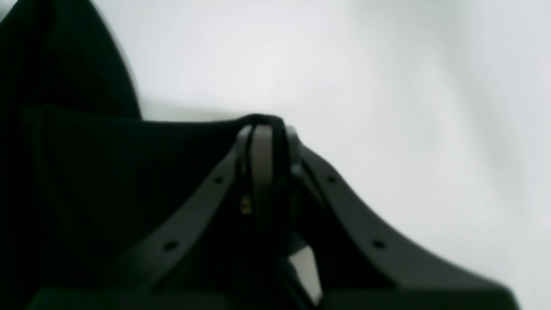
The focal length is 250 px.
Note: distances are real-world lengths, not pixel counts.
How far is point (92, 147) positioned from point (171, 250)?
0.135 m

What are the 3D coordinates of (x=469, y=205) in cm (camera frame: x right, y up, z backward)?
(14.8, -3.9, -18.8)

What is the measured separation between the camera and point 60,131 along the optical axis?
15.5 cm

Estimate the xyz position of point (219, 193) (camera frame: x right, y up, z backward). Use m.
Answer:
(-0.018, -0.012, -0.077)

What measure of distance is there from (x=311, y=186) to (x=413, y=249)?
3.5cm

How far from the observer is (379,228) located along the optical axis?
0.064 meters

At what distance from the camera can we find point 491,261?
0.183m

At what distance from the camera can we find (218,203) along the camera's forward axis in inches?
2.86

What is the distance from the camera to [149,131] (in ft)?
0.509

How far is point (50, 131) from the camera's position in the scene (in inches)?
6.10

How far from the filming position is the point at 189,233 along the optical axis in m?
0.062

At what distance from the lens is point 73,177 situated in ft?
0.502

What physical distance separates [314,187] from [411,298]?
0.154 ft

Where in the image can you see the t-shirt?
(99,174)

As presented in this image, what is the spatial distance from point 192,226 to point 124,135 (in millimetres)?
121
